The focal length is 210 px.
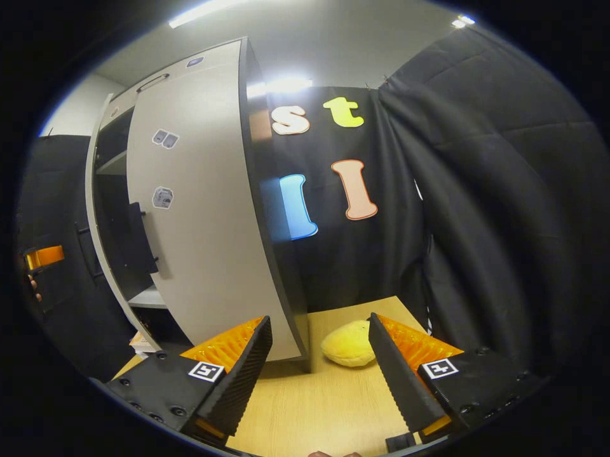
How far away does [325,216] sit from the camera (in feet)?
2.787

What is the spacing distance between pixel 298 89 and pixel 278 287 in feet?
3.752

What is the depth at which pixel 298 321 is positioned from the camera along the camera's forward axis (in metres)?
0.416

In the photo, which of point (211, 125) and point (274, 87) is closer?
point (211, 125)

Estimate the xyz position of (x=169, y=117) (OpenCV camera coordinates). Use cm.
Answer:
(-26.2, -23.9, 26.1)

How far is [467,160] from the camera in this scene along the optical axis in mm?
482

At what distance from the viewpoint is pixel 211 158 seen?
11.80 inches

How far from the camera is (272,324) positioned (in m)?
0.373

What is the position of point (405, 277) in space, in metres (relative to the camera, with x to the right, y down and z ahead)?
(0.506, 0.278, 0.905)

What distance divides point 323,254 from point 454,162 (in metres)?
0.682

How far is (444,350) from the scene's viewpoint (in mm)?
71

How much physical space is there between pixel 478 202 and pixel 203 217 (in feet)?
2.544

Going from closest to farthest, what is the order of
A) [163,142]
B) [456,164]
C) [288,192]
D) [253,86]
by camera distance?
[163,142], [253,86], [456,164], [288,192]

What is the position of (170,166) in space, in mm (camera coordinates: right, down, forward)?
(-237, -123, 283)

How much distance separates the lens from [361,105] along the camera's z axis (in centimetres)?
92.7

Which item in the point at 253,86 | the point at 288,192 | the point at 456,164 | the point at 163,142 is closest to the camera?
the point at 163,142

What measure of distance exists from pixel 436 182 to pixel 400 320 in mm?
647

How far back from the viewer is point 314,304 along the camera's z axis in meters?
0.867

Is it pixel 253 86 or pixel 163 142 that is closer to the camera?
pixel 163 142

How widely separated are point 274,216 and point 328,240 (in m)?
0.470

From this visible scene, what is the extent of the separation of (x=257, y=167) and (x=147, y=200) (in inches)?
8.50

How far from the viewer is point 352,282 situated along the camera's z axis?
0.890 metres

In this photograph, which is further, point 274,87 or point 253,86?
point 274,87
